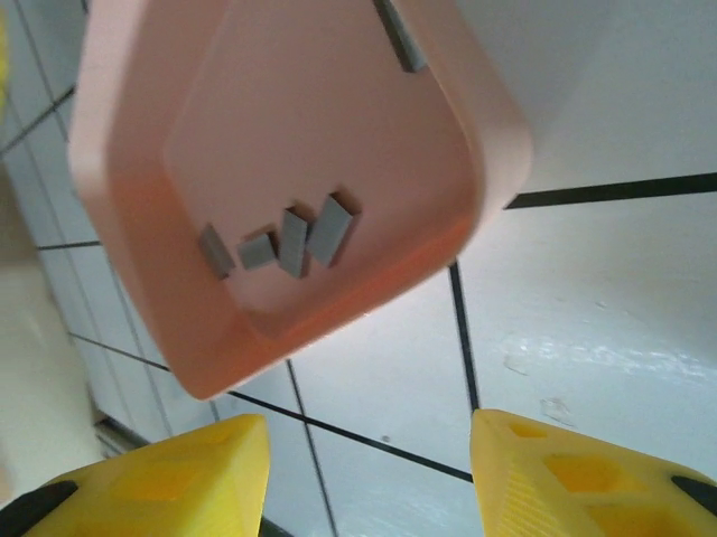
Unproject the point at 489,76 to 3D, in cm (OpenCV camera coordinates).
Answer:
(3.2, -4.8, 10.7)

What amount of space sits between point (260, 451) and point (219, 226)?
0.149 m

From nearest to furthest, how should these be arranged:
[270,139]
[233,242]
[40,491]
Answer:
1. [40,491]
2. [270,139]
3. [233,242]

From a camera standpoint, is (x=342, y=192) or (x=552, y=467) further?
(x=342, y=192)

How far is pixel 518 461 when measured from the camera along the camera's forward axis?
0.220 ft

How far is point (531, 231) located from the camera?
11.8 centimetres

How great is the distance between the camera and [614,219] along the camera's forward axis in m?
0.104

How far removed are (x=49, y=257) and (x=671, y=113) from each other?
0.526 metres

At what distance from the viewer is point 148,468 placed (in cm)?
7.0

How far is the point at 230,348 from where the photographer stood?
0.221m

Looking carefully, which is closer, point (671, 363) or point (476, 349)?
point (671, 363)

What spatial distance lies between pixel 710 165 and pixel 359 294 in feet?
0.349

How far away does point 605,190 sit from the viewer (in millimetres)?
104

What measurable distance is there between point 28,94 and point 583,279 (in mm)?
410

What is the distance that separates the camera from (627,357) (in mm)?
112

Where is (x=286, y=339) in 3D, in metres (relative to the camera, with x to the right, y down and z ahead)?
(-0.033, 0.031, 0.204)

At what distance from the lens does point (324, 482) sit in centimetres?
23.3
